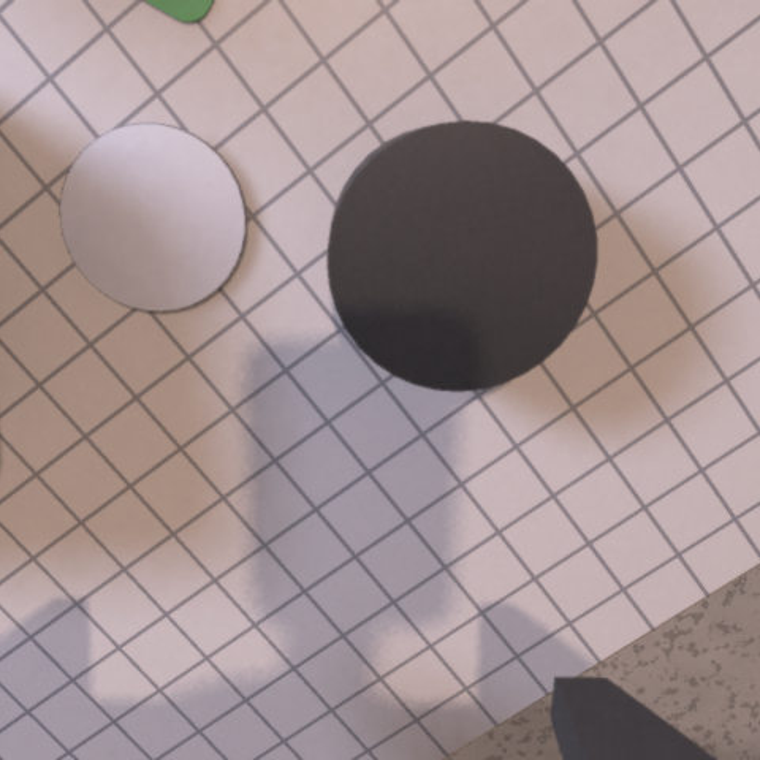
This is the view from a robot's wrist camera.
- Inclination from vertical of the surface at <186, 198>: 90 deg
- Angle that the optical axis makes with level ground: 74 deg
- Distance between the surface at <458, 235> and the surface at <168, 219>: 1.6 inches
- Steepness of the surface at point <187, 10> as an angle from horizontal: 1 deg
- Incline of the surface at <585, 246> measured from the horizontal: 0 deg
